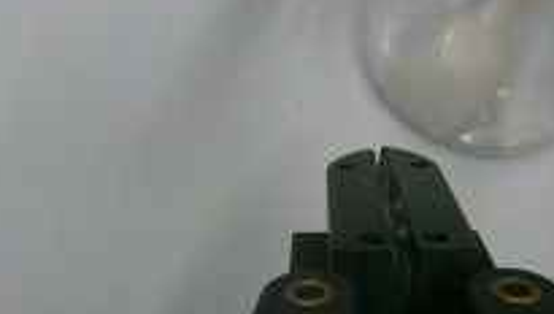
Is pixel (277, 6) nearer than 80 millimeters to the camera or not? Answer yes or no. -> No.
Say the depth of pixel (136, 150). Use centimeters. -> It's about 16.4 centimeters away.
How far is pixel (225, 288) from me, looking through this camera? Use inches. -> The camera is 5.9 inches from pixel (225, 288).
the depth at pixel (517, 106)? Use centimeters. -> Its depth is about 15.2 centimeters.
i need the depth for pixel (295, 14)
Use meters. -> I'd estimate 0.184 meters.
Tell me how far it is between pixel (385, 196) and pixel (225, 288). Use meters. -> Roughly 0.066 meters in a straight line.
